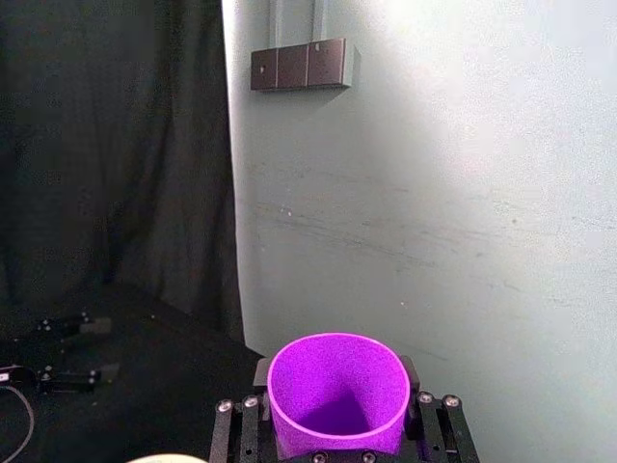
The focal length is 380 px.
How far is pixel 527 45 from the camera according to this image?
588mm

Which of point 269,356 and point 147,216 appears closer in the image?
point 147,216

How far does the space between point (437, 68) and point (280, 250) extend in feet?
1.801

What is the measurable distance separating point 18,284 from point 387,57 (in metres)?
0.874

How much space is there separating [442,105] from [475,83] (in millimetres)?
63

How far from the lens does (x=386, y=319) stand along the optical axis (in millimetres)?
821

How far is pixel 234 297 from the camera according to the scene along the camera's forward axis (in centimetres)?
97.7

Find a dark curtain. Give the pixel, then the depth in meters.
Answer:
(107,146), 0.839 meters

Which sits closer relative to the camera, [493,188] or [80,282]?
[493,188]

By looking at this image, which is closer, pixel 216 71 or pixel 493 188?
pixel 493 188

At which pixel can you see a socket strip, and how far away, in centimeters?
(298,65), 82.3 centimeters

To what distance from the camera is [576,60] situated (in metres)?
0.554

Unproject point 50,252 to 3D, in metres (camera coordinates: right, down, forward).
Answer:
(-0.552, 0.043, 0.806)

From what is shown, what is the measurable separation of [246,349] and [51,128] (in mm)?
596

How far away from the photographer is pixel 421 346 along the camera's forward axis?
0.778m

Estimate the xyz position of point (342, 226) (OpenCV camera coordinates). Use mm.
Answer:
(78, -13, 852)

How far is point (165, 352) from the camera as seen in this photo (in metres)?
0.634

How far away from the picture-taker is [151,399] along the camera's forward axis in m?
0.525

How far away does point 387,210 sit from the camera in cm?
77.9
